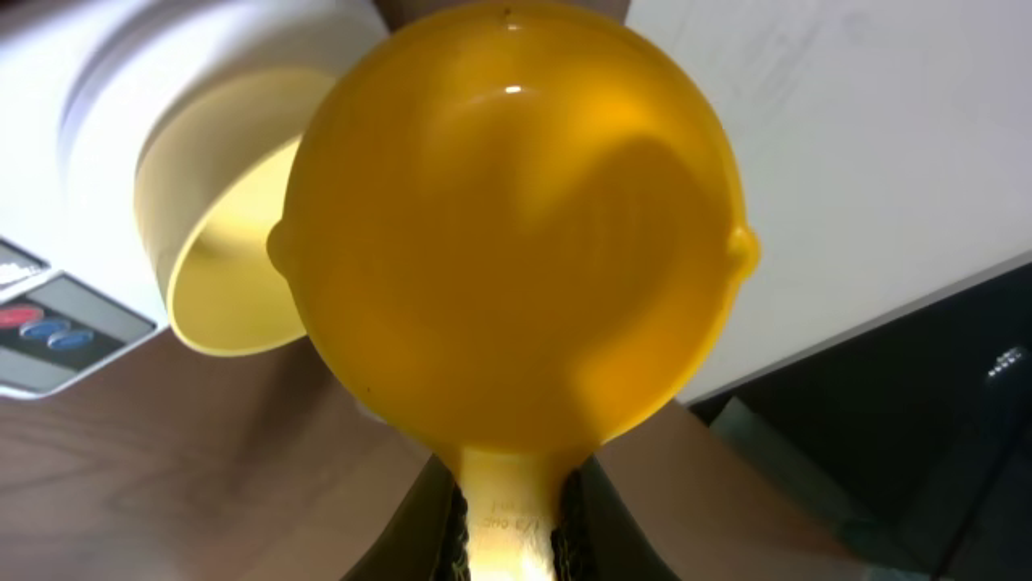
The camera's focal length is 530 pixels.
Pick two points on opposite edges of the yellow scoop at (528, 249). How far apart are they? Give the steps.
Physical span ≈ 7.2 cm
Edges: (386, 42), (644, 419)
Apparent span = √((644 − 386)² + (419 − 42)²) = 457 px
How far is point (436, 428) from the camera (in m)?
0.081
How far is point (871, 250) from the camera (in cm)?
45.8
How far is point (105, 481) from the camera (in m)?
0.365
